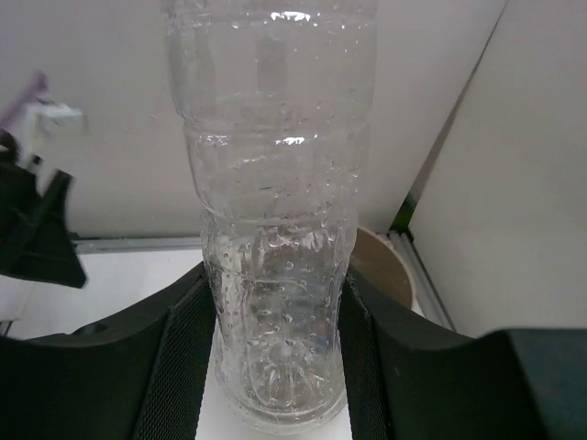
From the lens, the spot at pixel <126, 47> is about 49.9 cm away.
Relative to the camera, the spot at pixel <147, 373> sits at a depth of 7.7 cm.
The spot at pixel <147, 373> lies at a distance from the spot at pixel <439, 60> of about 63.5 cm.
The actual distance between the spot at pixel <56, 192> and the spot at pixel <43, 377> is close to 31.5 cm.
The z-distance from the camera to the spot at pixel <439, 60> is 57.1 cm.
